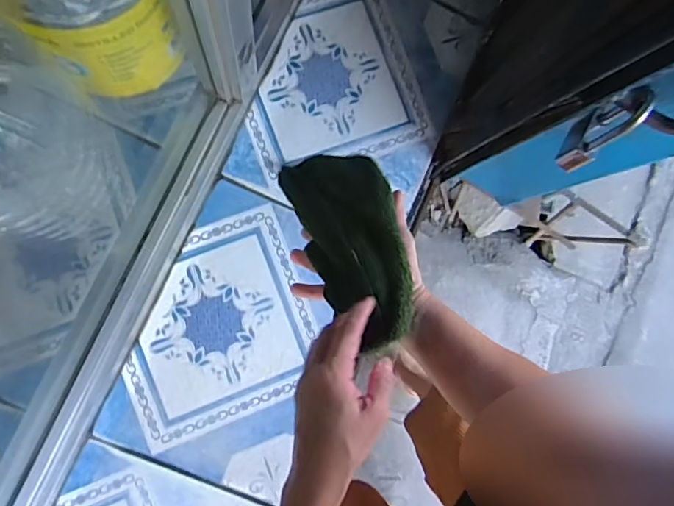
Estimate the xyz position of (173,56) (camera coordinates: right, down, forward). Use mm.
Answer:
(-189, -226, 612)

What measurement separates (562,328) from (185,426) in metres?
0.992

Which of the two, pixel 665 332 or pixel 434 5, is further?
pixel 665 332

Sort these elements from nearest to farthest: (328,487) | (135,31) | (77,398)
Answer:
(328,487) → (135,31) → (77,398)

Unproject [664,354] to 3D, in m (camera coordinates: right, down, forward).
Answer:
(0.862, 0.268, 1.353)

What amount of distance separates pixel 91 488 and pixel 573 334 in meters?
1.132

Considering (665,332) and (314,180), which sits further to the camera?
(665,332)

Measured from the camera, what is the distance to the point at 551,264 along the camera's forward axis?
1370 mm

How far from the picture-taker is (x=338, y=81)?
81.1 cm

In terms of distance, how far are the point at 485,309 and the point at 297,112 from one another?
2.472ft

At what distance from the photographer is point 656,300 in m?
1.368

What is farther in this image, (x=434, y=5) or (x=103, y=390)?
(x=434, y=5)

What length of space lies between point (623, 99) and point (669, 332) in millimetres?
1204

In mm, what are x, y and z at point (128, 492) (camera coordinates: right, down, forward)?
(-287, 329, 733)

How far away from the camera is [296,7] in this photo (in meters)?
0.812

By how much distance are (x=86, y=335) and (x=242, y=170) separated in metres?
0.306

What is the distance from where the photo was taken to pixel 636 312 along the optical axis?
53.70 inches

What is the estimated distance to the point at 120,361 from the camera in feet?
2.346

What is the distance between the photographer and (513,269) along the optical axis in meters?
1.353

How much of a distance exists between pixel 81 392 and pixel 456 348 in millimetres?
494

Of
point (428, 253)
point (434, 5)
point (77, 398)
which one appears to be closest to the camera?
point (77, 398)

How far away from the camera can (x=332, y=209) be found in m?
0.526

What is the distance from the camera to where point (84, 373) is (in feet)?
2.239
